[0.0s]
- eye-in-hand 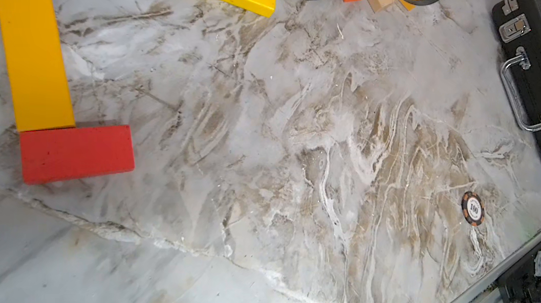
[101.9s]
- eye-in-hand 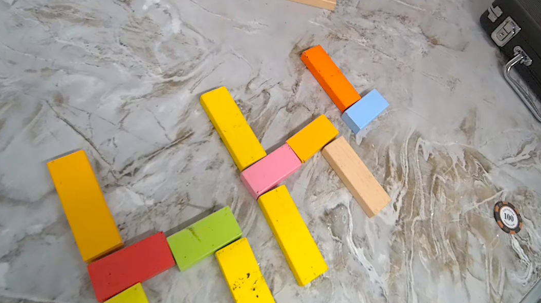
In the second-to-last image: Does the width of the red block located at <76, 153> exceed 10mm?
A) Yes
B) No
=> A
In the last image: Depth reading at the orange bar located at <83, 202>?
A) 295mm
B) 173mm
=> A
